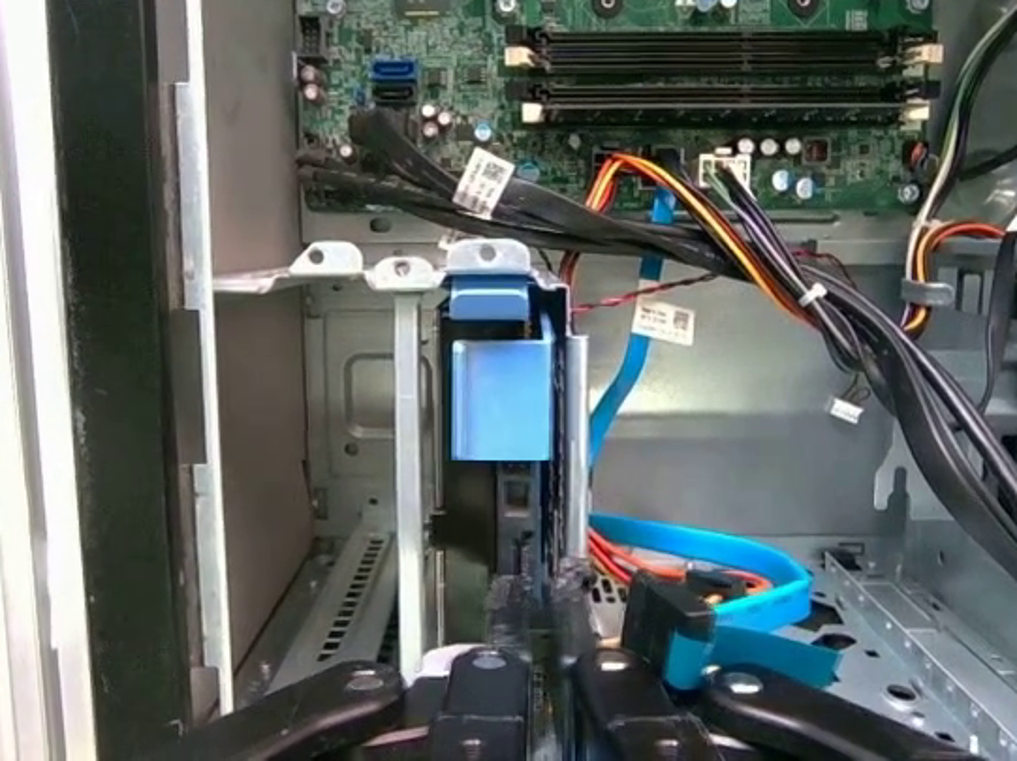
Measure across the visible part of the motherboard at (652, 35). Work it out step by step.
True size ≈ 23.7 cm
Edge pixels: (297, 35), (933, 35)
Apparent size = 933 − 297 = 636 px
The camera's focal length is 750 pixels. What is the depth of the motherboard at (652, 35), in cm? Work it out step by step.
Depth = focal length × true size ÷ apparent size = 750 × 23.7 ÷ 636 = 27.9 cm
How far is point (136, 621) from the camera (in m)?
0.149
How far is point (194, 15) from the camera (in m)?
0.143
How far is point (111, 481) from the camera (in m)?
0.146
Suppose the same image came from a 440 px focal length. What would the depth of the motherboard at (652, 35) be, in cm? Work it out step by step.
Depth = focal length × true size ÷ apparent size = 440 × 23.7 ÷ 636 = 16.4 cm
